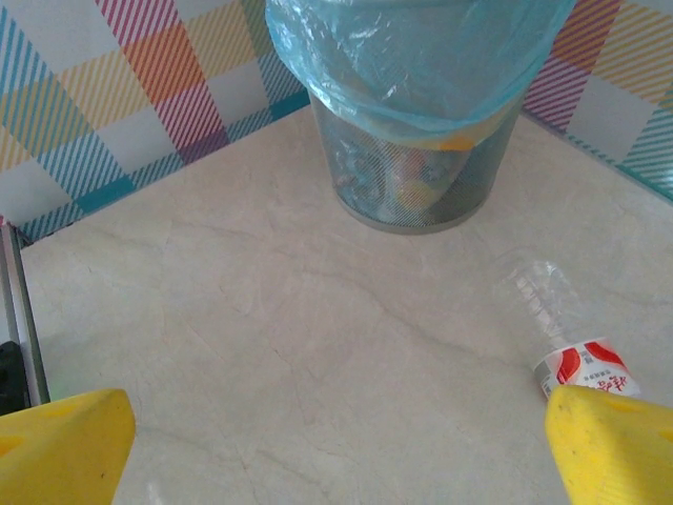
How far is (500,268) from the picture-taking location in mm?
461

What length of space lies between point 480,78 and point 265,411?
34.9 cm

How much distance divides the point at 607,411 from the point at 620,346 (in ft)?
1.31

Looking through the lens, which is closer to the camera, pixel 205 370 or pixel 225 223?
pixel 205 370

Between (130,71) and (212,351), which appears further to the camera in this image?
(130,71)

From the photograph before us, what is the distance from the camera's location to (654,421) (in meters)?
0.07

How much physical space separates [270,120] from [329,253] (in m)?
0.35

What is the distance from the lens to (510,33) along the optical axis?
0.934ft

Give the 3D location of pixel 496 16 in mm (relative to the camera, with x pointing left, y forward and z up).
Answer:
(-110, 272, 158)

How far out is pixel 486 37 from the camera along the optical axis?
282 mm

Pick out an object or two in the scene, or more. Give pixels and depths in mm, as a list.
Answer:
- bottle (563, 335): 407 mm

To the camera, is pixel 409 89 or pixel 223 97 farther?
pixel 223 97

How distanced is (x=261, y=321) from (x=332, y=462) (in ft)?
0.54

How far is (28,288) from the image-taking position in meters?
0.53

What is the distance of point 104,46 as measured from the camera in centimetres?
51.9

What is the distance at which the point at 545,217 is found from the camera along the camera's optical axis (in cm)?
49.4

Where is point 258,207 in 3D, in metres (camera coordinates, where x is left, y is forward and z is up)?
(0.099, 0.559, 0.062)

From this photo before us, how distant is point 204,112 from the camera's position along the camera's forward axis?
655mm
